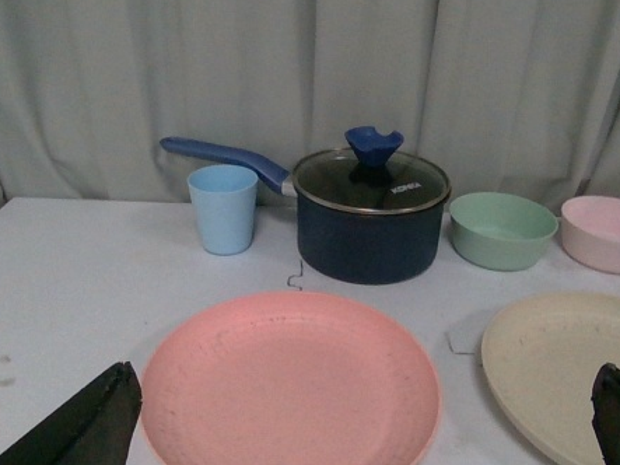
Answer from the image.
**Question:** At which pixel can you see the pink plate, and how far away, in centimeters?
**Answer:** x=290, y=399, 44 centimeters

